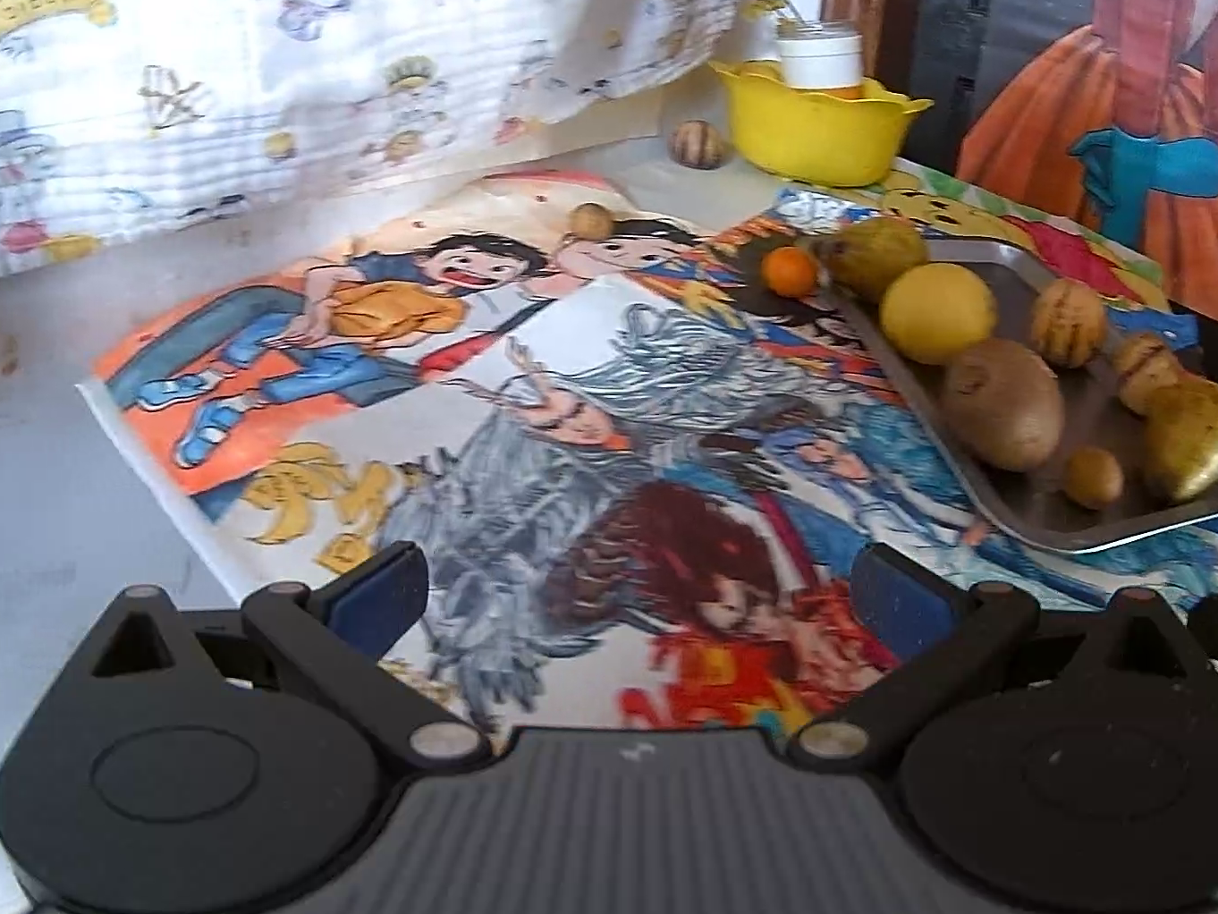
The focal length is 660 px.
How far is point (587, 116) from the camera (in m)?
0.509
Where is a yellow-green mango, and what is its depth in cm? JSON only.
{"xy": [1188, 437], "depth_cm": 22.6}
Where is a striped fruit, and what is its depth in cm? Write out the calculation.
Pixel: (700, 142)
Endpoints: (677, 126), (719, 168)
Size in the image = sqrt((719 - 677)**2 + (168 - 126)**2) = 59 px
Real size ~ 5.8 cm
Depth = focal length * real size / size in the image = 660 * 5.8 / 59 = 64.9 cm
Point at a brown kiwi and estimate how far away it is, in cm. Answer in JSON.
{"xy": [1002, 403], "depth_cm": 23.6}
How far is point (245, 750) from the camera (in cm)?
5.0
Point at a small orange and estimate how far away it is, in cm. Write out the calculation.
Pixel: (788, 272)
Endpoints: (760, 265), (819, 277)
Size in the image = sqrt((819 - 760)**2 + (277 - 265)**2) = 60 px
Real size ~ 3.6 cm
Depth = focal length * real size / size in the image = 660 * 3.6 / 60 = 39.6 cm
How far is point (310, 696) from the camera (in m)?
0.069
